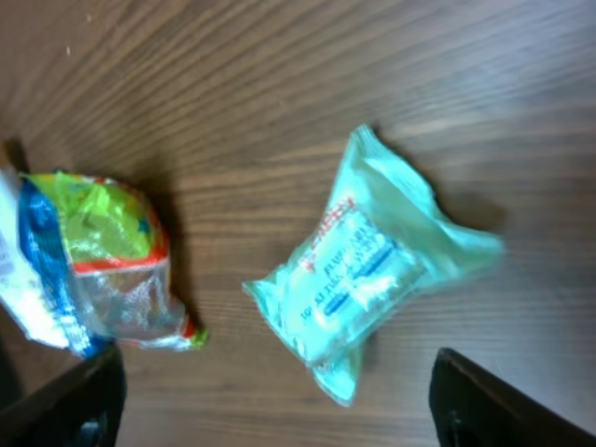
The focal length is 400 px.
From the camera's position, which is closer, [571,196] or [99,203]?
[571,196]

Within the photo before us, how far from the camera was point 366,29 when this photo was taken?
191 mm

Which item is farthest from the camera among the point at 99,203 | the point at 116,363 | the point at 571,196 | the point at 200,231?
the point at 200,231

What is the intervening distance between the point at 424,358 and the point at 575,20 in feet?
0.557

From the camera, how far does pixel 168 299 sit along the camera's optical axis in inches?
11.34

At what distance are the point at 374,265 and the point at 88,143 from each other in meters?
0.262

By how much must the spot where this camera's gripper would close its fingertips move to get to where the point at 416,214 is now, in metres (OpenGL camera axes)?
(0.058, 0.039, -0.088)

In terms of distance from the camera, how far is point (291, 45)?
0.696ft

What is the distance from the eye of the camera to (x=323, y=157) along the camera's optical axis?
0.221 meters

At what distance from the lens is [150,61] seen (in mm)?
262

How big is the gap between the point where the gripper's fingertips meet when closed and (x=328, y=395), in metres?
0.193

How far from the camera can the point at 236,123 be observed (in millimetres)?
243

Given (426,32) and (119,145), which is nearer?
(426,32)

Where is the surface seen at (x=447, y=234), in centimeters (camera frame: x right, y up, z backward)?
(6.6, -0.5, -18.1)

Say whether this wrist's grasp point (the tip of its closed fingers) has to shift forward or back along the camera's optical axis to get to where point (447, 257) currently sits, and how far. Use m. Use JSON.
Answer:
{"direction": "forward", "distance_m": 0.082}

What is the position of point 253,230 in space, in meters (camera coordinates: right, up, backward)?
(-0.029, -0.004, -0.260)

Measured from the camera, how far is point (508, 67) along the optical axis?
0.555 feet

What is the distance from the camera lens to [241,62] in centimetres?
22.9

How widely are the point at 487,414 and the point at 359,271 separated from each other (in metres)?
0.112

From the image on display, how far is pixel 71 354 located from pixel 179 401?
0.171 meters

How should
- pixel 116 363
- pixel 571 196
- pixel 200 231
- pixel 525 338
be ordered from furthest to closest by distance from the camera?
pixel 200 231 → pixel 525 338 → pixel 571 196 → pixel 116 363

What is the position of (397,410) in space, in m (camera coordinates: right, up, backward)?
(0.059, -0.112, -0.244)

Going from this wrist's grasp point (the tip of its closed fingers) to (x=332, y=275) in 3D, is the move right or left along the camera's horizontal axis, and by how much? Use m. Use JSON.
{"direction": "right", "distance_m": 0.021}

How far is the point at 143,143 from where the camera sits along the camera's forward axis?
287 millimetres

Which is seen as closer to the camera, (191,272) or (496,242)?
(496,242)

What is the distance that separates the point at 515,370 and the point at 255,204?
0.545 feet

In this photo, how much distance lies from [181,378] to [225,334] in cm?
8.3
